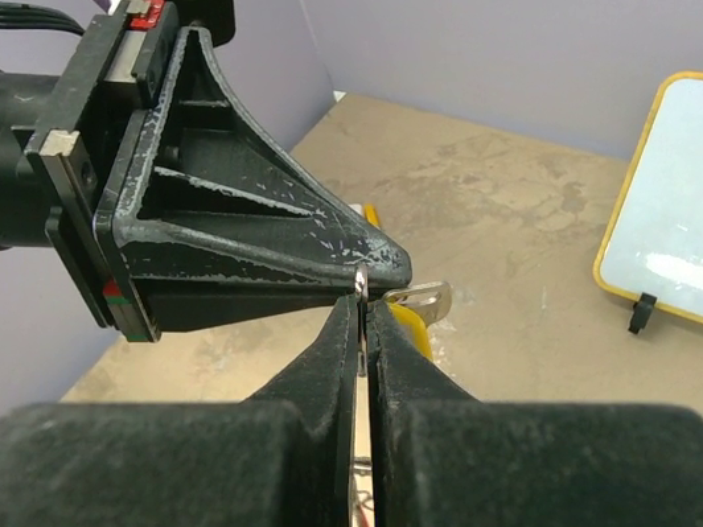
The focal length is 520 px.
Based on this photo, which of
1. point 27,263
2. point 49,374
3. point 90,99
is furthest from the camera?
point 49,374

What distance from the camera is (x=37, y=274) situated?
574 millimetres

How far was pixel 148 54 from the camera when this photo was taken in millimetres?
158

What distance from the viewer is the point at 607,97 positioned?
55.8 centimetres

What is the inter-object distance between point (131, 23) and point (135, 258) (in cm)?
8.5

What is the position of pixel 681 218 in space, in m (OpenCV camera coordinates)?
(0.297, -0.040, 0.455)

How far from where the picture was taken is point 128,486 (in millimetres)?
32

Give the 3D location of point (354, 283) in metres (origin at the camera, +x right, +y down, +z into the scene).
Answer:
(0.001, 0.006, 0.151)

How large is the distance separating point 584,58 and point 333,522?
1.941 feet

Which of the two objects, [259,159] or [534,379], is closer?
[259,159]

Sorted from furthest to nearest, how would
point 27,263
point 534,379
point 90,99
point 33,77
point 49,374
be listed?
point 49,374 → point 27,263 → point 534,379 → point 33,77 → point 90,99

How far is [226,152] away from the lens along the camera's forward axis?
0.172 m

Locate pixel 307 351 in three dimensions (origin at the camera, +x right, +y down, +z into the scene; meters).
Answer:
(-0.009, 0.018, 0.104)

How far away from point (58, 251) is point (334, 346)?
8.1 cm

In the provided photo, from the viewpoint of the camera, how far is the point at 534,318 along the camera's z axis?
51.6cm

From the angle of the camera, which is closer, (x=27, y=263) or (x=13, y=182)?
(x=13, y=182)

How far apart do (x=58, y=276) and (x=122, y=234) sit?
1.757 feet

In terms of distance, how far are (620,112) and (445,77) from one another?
225mm

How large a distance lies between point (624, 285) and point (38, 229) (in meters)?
0.471

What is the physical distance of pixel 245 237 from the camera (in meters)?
0.152

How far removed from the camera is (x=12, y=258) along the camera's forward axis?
0.548 metres

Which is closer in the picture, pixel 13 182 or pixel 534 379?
pixel 13 182

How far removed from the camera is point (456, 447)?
0.108 feet
